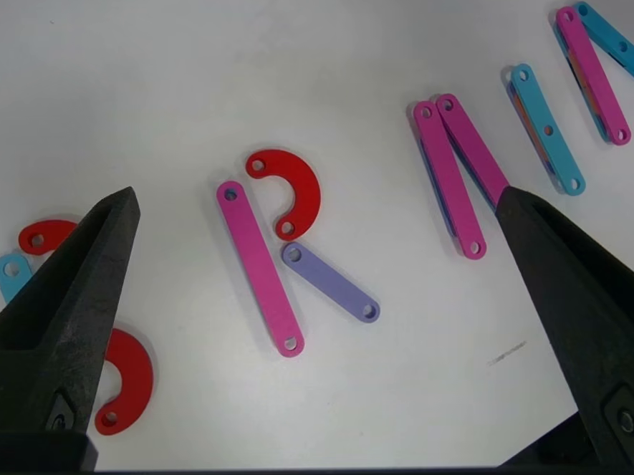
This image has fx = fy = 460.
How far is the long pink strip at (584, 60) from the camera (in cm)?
39.5
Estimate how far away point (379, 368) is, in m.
0.350
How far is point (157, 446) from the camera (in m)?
0.314
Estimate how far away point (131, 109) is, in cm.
32.7
